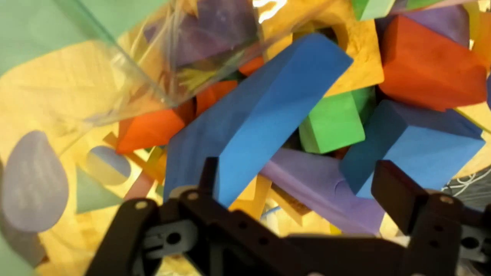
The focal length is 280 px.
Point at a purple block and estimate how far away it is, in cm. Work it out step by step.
Location: (318, 184)
Edge pixels: (313, 210), (340, 171)
Apparent size = sqrt((340 - 313)^2 + (210 - 171)^2) = 47 px
Physical size: about 4.3 cm
Depth = focal length * physical size / apparent size = 280 * 4.3 / 47 = 25.6 cm
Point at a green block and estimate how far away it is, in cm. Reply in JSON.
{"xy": [333, 124], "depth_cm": 21.5}
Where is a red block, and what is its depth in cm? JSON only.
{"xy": [429, 69], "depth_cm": 19.6}
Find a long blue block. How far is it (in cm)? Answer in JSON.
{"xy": [261, 111], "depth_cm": 16.1}
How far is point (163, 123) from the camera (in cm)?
22.5
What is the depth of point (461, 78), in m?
0.20
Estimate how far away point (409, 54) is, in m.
0.19
